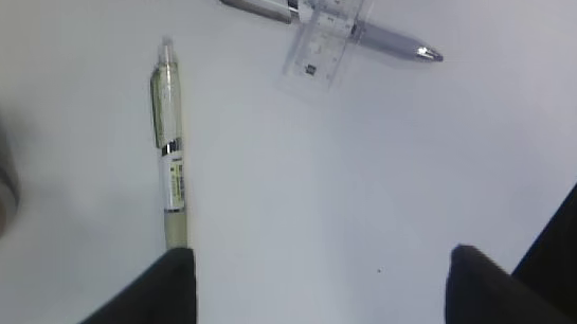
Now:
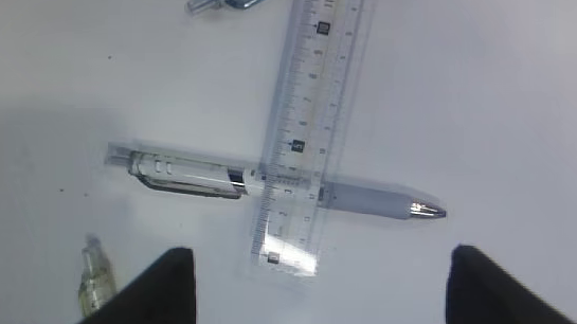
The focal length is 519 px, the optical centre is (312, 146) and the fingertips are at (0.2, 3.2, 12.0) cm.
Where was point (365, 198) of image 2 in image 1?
[386, 35]
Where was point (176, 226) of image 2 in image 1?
[235, 38]
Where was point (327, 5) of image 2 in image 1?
out of view
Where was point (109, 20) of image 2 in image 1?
out of view
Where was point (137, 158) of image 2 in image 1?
out of view
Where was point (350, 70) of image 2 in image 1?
out of view
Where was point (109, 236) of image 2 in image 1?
[182, 38]
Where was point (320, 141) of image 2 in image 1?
out of view
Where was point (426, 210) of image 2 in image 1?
[428, 53]
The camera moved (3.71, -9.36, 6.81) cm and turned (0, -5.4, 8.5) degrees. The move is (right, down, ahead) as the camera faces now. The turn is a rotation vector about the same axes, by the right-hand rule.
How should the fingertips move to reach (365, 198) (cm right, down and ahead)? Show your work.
In image 1: (386, 35)
Lens distortion: small
Corrected for the turn = (386, 35) rotated by (0, 5.4, -8.5) degrees = (419, 20)
Parallax in y = 20 - 198 = -178 px
Pixels from centre = 20 - 146 = -126 px
Depth = (focal length * move down - pixels from centre * move ahead) / parallax = (519 * (-9.36) - (-126) * 6.81) / (-178) = (-4857.84 - (-858.06)) / (-178) = -3999.78 / (-178) = 22.5 cm
Right of the camera = (x - centre x) * depth / focal length = (365 - 312) * 22.5 / 519 = 2.3 cm
Down from the camera = (y - centre y) * depth / focal length = (198 - 146) * 22.5 / 519 = 2.3 cm
From the fingertips = (right, down, depth) - fingertips = (2.3, 2.3, 22.5) - (0.2, 3.2, 12.0) = (2.1, -0.9, 10.5) cm
Between the fingers? no
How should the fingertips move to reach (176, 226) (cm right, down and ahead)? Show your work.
In image 1: (235, 38)
Lens distortion: small
Corrected for the turn = (235, 38) rotated by (0, 5.4, -8.5) degrees = (269, 48)
Parallax in y = 48 - 226 = -178 px
Pixels from centre = 48 - 146 = -98 px
Depth = (focal length * move down - pixels from centre * move ahead) / parallax = (519 * (-9.36) - (-98) * 6.81) / (-178) = (-4857.84 - (-667.38)) / (-178) = -4190.46 / (-178) = 23.5 cm
Right of the camera = (x - centre x) * depth / focal length = (176 - 312) * 23.5 / 519 = -6.2 cm
Down from the camera = (y - centre y) * depth / focal length = (226 - 146) * 23.5 / 519 = 3.6 cm
From the fingertips = (right, down, depth) - fingertips = (-6.2, 3.6, 23.5) - (0.2, 3.2, 12.0) = (-6.4, 0.4, 11.5) cm
Between the fingers? no
